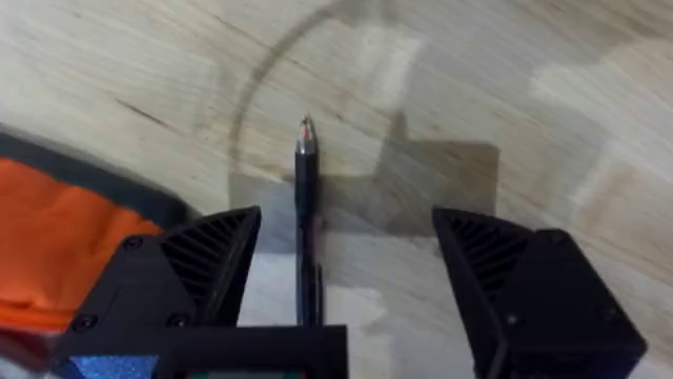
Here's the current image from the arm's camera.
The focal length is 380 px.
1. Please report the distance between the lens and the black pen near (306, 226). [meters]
Approx. 0.219 meters
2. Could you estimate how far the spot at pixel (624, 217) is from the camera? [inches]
Approx. 8.0 inches
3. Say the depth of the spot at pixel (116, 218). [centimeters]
Approx. 20.1 centimeters
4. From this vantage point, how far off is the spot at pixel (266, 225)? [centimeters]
Approx. 23.0 centimeters
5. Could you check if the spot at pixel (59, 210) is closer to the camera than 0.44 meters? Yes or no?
Yes
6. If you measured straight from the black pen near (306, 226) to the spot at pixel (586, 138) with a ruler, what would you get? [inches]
Approx. 6.0 inches
